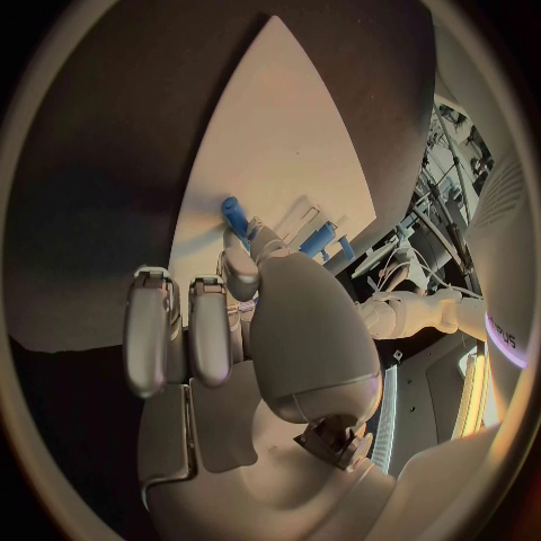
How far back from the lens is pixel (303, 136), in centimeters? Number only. 9.3
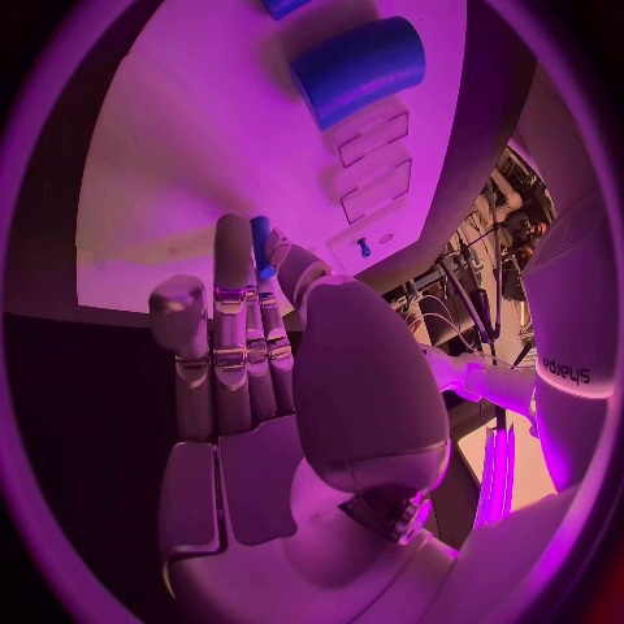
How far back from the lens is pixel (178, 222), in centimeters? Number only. 10.6
